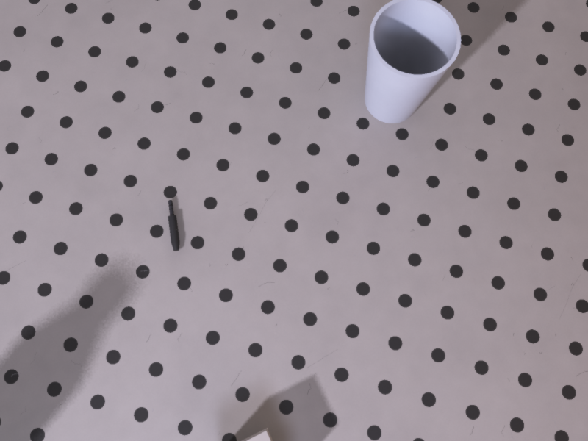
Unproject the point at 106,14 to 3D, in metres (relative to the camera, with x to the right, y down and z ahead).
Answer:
(-0.172, -0.189, 0.592)

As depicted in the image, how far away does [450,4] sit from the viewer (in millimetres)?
604

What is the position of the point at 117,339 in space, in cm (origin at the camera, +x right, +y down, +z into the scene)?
(-14.2, 9.6, 51.6)

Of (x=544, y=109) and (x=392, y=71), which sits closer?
(x=392, y=71)

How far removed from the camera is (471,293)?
53.4cm

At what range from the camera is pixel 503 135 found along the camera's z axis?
571 millimetres

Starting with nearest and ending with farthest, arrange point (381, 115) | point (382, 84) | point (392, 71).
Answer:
point (392, 71) < point (382, 84) < point (381, 115)

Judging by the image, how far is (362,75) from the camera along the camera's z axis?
1.912 ft

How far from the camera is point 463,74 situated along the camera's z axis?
23.06 inches

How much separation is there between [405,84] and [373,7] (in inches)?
6.05

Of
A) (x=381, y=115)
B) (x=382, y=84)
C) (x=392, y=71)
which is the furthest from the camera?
(x=381, y=115)

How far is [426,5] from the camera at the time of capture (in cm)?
48.8

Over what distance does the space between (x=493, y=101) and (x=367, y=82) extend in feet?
0.415

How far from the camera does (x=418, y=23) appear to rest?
50.8cm

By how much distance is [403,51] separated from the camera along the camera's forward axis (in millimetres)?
545

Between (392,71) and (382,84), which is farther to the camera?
(382,84)

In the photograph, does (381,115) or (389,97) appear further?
(381,115)

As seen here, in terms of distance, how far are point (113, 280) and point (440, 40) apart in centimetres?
32.5

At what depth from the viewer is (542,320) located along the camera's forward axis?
1.738 ft

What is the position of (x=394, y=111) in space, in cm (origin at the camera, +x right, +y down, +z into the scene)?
(8.4, -9.1, 54.0)

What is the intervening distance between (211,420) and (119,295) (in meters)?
0.124

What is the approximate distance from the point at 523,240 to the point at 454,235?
59 mm

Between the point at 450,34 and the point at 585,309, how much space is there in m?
0.251
